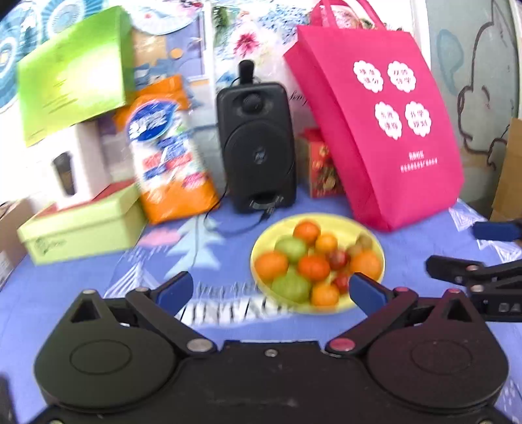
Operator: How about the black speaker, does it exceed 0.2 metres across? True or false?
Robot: False
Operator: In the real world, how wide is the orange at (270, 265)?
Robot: The orange at (270, 265): about 0.040 metres.
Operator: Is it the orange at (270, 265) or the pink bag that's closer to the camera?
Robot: Closer: the orange
